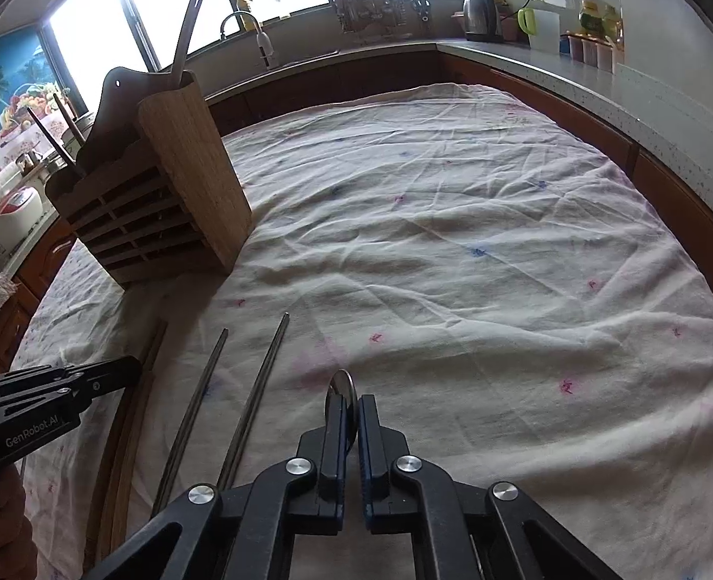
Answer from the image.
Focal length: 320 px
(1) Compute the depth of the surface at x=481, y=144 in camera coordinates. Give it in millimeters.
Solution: 271
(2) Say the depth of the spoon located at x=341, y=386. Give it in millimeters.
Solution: 121
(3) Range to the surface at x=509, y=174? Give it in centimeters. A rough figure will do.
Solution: 23
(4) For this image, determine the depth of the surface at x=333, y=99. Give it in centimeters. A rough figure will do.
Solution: 101
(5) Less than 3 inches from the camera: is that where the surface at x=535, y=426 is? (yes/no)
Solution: no
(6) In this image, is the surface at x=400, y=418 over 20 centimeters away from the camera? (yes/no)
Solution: no
